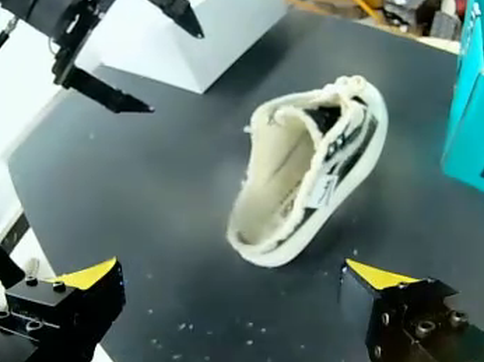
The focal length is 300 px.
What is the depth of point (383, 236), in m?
0.277
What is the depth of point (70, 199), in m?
0.446
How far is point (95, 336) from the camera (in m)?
0.078
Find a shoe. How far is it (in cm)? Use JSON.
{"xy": [318, 141], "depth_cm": 25.4}
